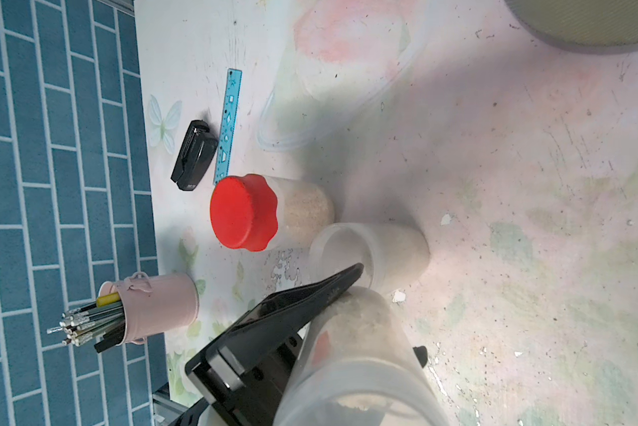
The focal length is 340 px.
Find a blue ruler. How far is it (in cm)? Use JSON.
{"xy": [232, 93], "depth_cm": 50.4}
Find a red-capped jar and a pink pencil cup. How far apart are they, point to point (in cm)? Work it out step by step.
Red-capped jar: at (268, 213), depth ~ 32.4 cm
Pink pencil cup: at (161, 299), depth ~ 54.0 cm
Difference across the image ~ 24.5 cm
Depth difference = 54.0 - 32.4 = 21.6 cm
Distance = sqrt(difference across the image**2 + depth difference**2) = sqrt(24.5**2 + 21.6**2) = 32.7 cm
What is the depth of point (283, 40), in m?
0.442
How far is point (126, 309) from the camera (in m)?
0.496
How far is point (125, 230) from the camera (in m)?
0.660
